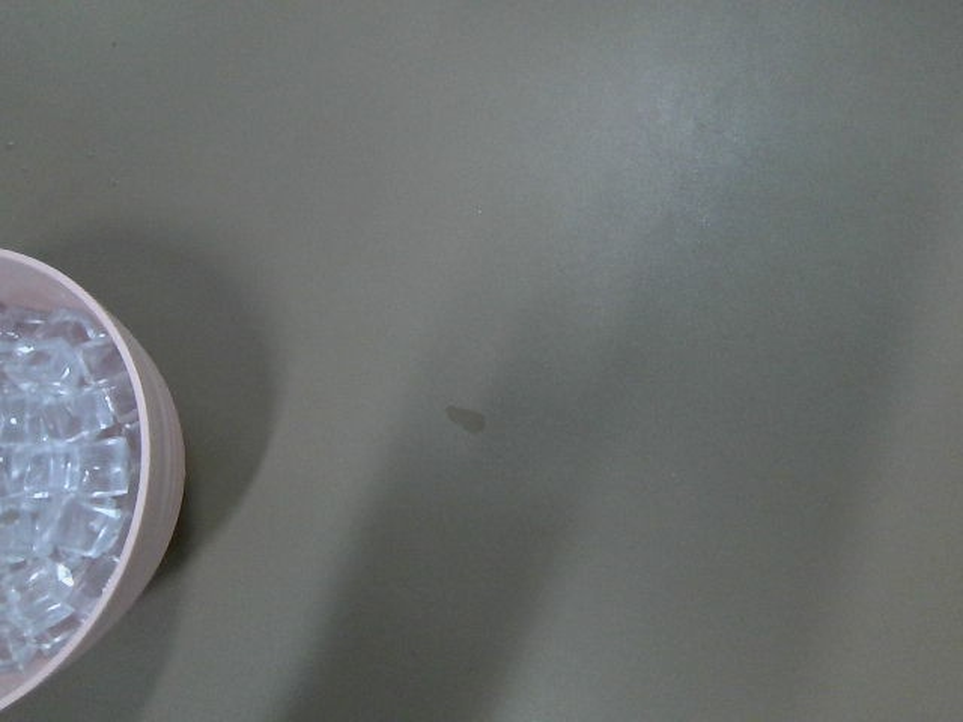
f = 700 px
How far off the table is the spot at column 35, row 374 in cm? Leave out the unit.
6.4

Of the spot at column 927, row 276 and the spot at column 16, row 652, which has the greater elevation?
spot at column 16, row 652

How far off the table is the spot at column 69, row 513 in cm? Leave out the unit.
6.1

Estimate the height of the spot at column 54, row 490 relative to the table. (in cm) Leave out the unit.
6.4

